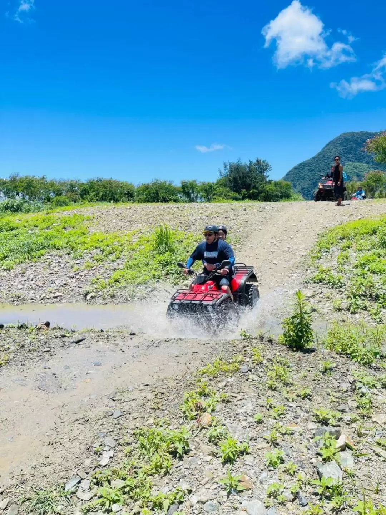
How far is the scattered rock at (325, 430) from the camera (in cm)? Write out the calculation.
Endpoints: (314, 431), (341, 433)
Actual span ≈ 27.5 cm
Apparent span = √((341 − 314)² + (433 − 431)²) = 27 px
Focal length ≈ 390 px
Depth = focal length × actual span ÷ apparent span = 390 × 27.5 ÷ 27 = 397.2 cm
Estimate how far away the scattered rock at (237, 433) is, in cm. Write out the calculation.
Endpoints: (226, 423), (248, 440)
Actual span ≈ 29.4 cm
Apparent span = √((248 − 226)² + (440 − 423)²) = 28 px
Depth = focal length × actual span ÷ apparent span = 390 × 29.4 ÷ 28 = 409.5 cm
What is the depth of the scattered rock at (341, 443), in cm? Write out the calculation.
Endpoints: (341, 434), (341, 451)
Actual span ≈ 16.5 cm
Apparent span = 451 − 434 = 17 px
Depth = focal length × actual span ÷ apparent span = 390 × 16.5 ÷ 17 = 378.5 cm
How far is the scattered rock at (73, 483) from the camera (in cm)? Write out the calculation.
Endpoints: (79, 476), (65, 490)
Actual span ≈ 19.1 cm
Apparent span = √((79 − 65)² + (490 − 476)²) = 20 px
Depth = focal length × actual span ÷ apparent span = 390 × 19.1 ÷ 20 = 372.5 cm
